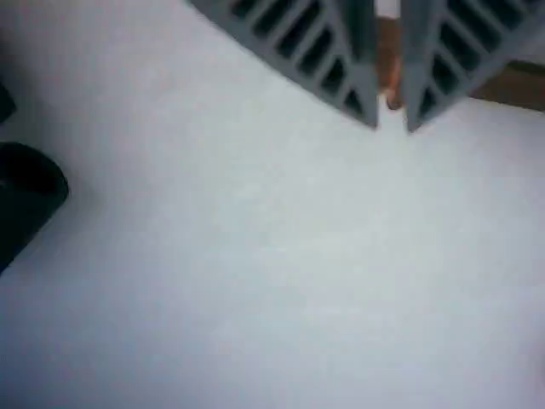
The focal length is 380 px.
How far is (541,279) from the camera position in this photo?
7.50 inches

